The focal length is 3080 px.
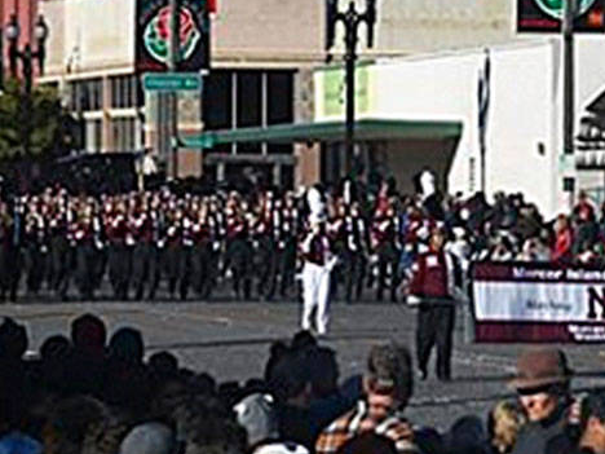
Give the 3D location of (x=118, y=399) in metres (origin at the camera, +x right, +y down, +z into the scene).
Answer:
(-0.91, 0.85, 15.41)

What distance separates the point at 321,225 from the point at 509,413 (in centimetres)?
3128

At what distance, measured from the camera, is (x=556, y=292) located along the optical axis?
33988mm

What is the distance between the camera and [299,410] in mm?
14213

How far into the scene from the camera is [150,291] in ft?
180

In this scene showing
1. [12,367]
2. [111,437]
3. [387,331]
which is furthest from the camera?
[387,331]

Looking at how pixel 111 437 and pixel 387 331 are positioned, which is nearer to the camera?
pixel 111 437

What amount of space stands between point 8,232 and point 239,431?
139 feet

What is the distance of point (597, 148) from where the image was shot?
227 feet

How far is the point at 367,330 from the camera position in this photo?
42.3 meters

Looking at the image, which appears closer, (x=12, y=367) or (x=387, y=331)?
(x=12, y=367)

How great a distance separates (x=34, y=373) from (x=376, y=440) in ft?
16.2

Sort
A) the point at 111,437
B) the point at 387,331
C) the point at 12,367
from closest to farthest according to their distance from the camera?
the point at 111,437 < the point at 12,367 < the point at 387,331

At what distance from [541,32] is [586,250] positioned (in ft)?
47.6

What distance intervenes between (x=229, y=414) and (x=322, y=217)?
36.6 m

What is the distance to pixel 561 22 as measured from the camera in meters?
57.1

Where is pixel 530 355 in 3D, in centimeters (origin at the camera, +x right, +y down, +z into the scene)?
(95, 53, 1277)

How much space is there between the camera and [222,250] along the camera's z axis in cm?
5620

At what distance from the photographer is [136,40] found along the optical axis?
2805 inches

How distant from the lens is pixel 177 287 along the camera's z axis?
54.8 meters

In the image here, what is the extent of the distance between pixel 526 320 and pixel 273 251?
2250 cm

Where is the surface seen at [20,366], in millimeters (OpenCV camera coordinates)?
(-1468, 726, 16178)
